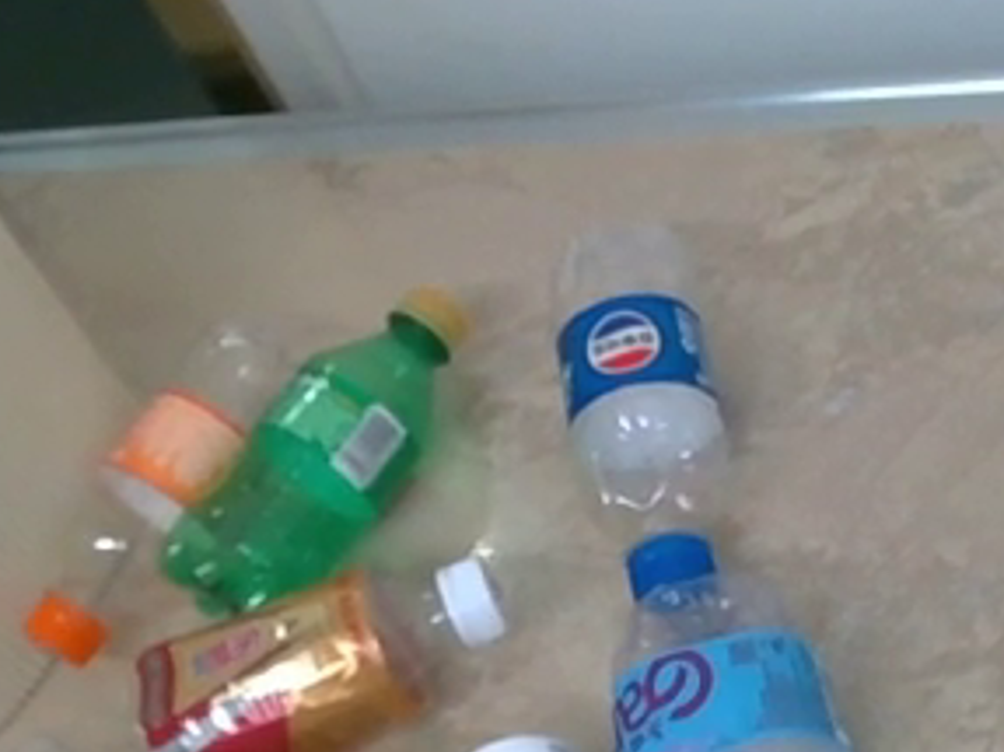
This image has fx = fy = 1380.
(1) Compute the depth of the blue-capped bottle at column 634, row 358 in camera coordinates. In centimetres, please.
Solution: The blue-capped bottle at column 634, row 358 sits about 49.5 centimetres away.
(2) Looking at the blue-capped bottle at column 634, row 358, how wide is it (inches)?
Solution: 2.0 inches, roughly.
